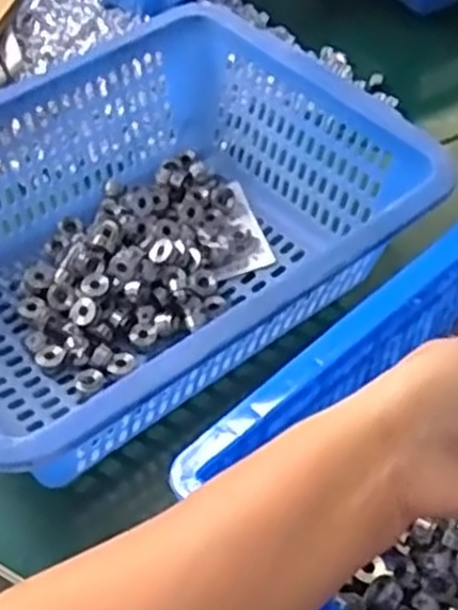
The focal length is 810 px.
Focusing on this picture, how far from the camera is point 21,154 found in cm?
60.5

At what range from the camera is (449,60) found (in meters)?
0.840

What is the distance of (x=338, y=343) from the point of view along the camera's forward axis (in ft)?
1.526

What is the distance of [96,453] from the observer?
0.492 meters

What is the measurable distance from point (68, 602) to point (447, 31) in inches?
28.83

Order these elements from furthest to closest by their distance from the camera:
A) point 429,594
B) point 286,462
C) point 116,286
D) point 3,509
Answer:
point 116,286 > point 3,509 > point 429,594 > point 286,462

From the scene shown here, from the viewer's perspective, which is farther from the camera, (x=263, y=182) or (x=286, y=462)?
(x=263, y=182)

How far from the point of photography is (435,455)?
1.146ft

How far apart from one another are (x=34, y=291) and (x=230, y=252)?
15.1 cm

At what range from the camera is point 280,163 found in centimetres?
65.2

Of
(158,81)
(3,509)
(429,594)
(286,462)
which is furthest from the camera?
(158,81)

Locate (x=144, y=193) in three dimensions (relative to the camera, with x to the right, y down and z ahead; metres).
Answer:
(-0.067, -0.087, 0.645)

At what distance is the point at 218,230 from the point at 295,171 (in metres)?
0.074

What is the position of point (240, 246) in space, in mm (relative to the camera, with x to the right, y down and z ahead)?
(8, -44, 637)

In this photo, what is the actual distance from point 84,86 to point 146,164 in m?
0.092

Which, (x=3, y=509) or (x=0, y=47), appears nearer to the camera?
(x=3, y=509)

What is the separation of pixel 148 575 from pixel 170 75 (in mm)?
449

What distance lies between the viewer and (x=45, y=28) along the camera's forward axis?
0.775 metres

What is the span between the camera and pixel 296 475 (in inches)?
13.38

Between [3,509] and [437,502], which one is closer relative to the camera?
[437,502]

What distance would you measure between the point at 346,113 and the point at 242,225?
115 mm

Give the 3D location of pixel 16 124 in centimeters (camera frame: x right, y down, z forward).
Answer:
(-15.4, -13.0, 59.4)

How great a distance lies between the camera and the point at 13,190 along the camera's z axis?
61.3cm
